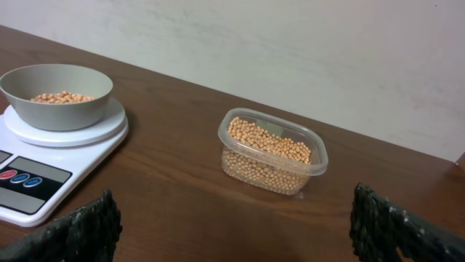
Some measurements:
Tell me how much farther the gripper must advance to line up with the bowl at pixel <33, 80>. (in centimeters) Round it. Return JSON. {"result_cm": 24}
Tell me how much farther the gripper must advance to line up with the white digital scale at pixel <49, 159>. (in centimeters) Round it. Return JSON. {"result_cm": 16}
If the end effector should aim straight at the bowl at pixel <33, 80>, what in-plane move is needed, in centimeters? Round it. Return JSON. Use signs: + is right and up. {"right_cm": -27, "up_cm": 0}
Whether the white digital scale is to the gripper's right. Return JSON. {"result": false}
